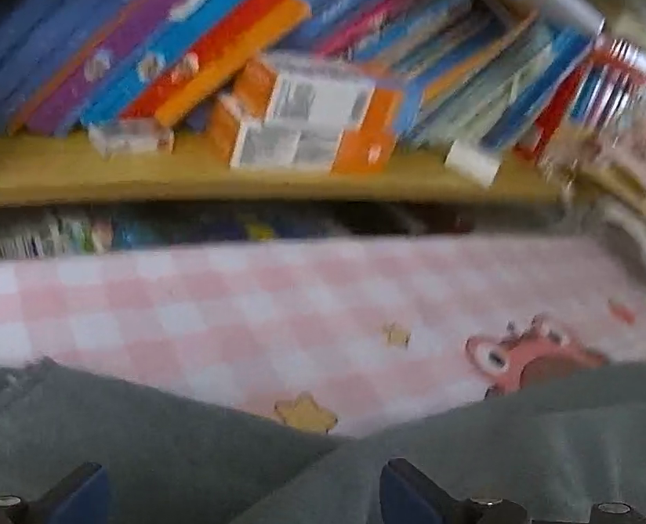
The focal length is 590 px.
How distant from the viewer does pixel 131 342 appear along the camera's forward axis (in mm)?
301

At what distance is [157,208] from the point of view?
1.506ft

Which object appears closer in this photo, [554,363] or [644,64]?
[554,363]

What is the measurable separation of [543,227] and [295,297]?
402mm

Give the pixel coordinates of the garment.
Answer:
[168,456]

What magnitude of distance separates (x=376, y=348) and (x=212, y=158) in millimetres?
180

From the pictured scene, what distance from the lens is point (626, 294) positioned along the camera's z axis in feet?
1.904

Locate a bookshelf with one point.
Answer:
[247,166]

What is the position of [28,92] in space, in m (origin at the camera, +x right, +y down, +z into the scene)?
(-0.196, -0.121, 0.352)

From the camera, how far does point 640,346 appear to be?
0.497m

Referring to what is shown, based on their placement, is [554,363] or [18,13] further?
[554,363]

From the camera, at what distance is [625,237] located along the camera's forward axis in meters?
0.624

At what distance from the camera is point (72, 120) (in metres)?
0.379

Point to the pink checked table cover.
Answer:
(168, 307)

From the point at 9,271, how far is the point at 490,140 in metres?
0.518

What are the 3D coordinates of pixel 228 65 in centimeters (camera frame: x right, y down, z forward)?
(-6.5, -14.4, 40.6)

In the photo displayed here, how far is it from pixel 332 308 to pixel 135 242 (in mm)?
160

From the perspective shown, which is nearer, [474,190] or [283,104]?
[283,104]

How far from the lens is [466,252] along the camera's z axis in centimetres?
51.6

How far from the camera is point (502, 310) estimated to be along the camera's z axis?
1.502 feet
